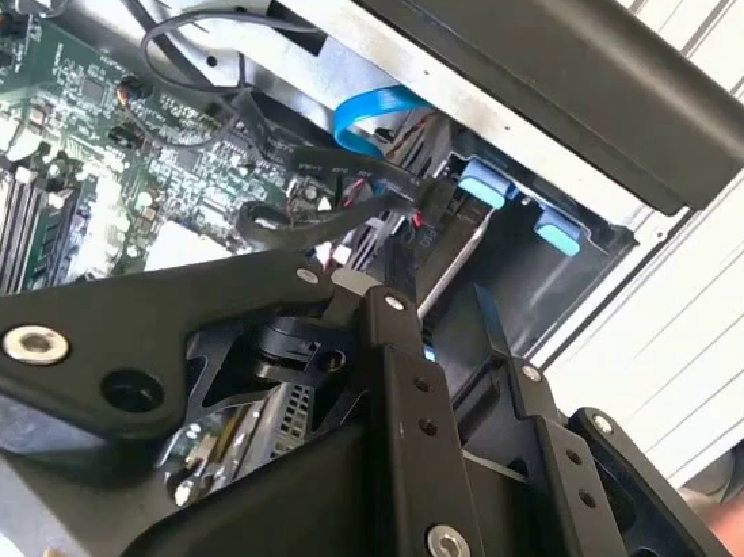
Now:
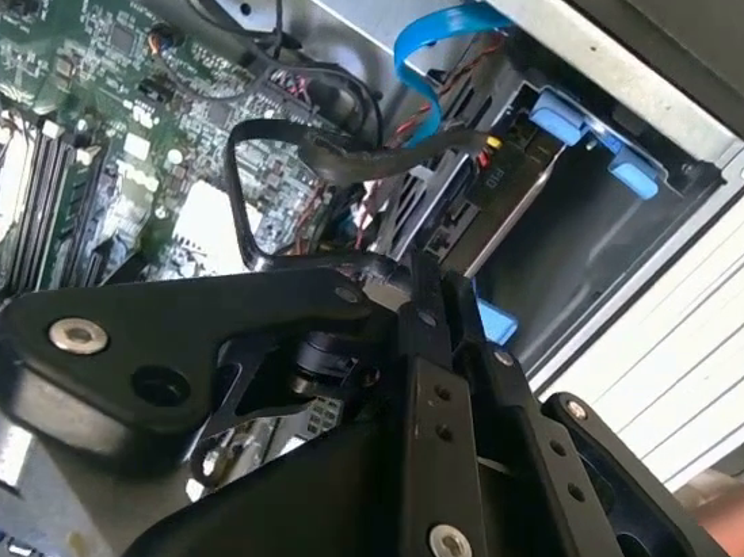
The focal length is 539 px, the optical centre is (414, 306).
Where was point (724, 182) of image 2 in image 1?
[637, 243]
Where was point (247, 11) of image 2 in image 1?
[213, 63]
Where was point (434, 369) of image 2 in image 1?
on the gripper
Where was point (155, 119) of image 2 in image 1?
[125, 164]
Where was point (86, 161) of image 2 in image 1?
[58, 205]
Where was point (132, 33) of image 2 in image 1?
[102, 84]
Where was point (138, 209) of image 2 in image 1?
[111, 248]
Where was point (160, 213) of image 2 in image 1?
[132, 252]
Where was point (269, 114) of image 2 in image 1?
[235, 159]
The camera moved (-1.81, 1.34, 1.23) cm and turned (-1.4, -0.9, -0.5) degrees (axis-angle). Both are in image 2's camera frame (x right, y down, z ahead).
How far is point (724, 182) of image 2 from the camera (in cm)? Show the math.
In image 1: (637, 243)
Lens distortion: small
Corrected for the turn = (637, 243) rotated by (1.4, 0.9, 0.5) degrees = (648, 231)
Disparity in x = 648 - 724 = -76 px
Pixels from centre = 648 - 414 = 234 px
Depth = (focal length × move right - pixels from centre × move ahead) / disparity = (539 × (-1.81) - 234 × 1.23) / (-76) = (-975.59 - 287.82) / (-76) = -1263.41 / (-76) = 16.6 cm
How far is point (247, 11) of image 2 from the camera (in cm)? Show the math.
In image 1: (213, 63)
Lens distortion: small
Corrected for the turn = (213, 63) rotated by (1.4, 0.9, 0.5) degrees = (223, 47)
Disparity in y = 47 - 11 = 36 px
Pixels from centre = 47 - 306 = -259 px
Depth = (focal length × move down - pixels from centre × move ahead) / disparity = (539 × 1.34 - (-259) × 1.23) / 36 = (722.26 - (-318.57)) / 36 = 1040.83 / 36 = 28.9 cm
